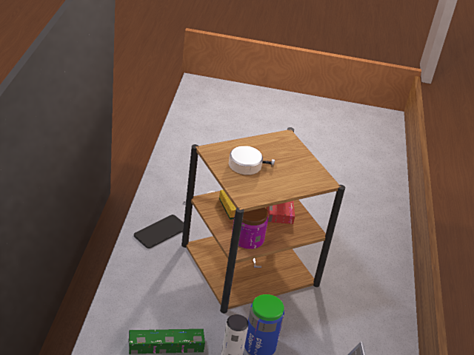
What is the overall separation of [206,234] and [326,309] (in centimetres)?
42.8

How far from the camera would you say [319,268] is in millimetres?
2121

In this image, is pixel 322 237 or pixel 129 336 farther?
pixel 322 237

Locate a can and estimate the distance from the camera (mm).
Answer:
(245, 160), 1937 mm

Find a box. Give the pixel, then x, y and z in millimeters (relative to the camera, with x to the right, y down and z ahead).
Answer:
[166,341], at (-175, 405, 1900)

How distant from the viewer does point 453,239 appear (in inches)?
137.37

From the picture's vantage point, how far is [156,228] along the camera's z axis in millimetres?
2267

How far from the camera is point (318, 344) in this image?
6.562 ft

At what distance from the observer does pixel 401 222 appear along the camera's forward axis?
7.991 ft

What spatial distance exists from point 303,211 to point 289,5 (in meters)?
3.369

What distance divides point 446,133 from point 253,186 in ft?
8.355

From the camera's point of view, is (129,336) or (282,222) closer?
(129,336)

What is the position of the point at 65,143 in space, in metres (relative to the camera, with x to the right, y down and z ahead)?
(-0.571, -0.115, 2.561)

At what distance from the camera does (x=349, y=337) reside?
6.664 feet

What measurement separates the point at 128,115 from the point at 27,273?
5.539 feet

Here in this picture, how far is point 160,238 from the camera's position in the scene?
223.4 centimetres

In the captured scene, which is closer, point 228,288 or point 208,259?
point 228,288

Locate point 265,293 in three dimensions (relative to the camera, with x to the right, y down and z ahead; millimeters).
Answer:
(78, 318, 2108)

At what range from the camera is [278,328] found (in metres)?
1.890
